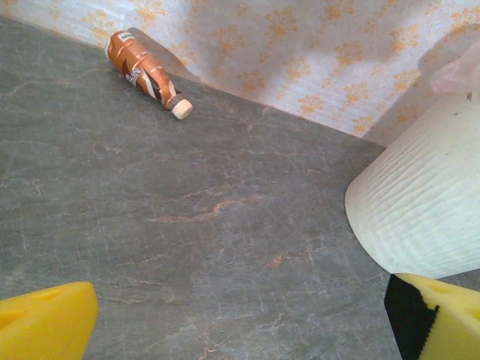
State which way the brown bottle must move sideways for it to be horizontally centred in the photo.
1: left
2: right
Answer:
2
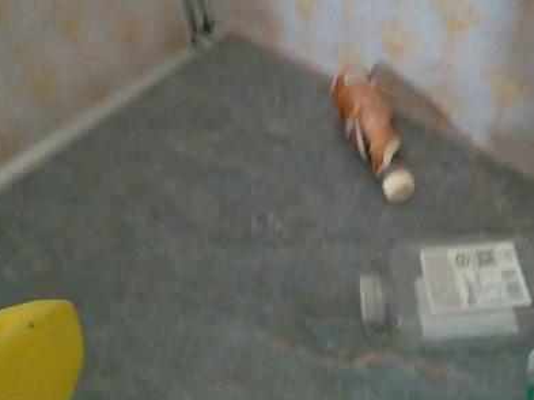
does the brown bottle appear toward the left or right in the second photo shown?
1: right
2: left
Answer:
1
